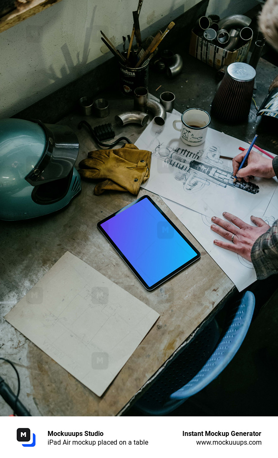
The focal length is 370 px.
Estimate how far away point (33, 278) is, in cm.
105.4
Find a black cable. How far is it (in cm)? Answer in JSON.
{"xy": [99, 141], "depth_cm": 126.1}
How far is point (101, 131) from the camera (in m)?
1.27
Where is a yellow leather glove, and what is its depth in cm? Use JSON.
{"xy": [117, 168], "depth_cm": 118.7}
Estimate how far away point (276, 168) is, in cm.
114.6
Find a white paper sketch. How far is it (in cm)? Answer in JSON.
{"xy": [83, 322], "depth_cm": 99.5}
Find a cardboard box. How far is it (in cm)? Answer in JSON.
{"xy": [215, 52], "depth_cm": 139.2}
